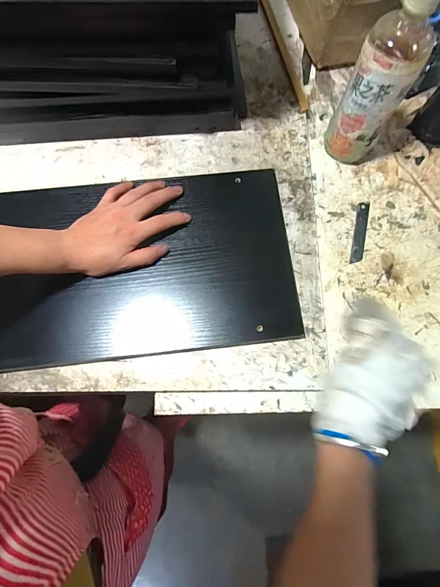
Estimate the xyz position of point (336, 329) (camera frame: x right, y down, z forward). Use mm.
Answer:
(153, 47, 408)

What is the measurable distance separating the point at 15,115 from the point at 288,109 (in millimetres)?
385

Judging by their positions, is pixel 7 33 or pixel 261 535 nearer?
pixel 7 33

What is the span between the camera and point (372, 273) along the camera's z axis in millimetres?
427

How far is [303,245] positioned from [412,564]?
1.28 meters

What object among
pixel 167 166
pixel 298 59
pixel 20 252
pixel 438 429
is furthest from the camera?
pixel 438 429

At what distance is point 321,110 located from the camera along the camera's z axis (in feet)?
1.65

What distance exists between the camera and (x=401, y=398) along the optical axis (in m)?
0.32

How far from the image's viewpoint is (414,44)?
32.5 cm

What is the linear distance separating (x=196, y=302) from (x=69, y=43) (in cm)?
31.7

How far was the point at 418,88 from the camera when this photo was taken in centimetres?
47.7

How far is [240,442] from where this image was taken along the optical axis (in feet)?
3.97

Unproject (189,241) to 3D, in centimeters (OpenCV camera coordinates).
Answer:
(-3.9, -6.6, 40.7)

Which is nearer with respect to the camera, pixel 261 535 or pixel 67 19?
pixel 67 19

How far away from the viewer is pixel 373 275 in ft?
1.40

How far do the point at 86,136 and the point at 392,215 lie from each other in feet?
1.49

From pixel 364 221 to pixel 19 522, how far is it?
48.0 cm

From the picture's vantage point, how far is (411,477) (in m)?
1.15

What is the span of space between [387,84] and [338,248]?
0.19 meters

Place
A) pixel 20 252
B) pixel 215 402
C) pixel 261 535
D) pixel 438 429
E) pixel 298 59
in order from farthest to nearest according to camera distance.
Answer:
pixel 438 429
pixel 261 535
pixel 298 59
pixel 215 402
pixel 20 252

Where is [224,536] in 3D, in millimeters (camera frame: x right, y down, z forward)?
(17, 842, 1077)

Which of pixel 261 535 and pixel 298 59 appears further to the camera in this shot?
pixel 261 535

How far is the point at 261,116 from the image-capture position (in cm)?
48.1
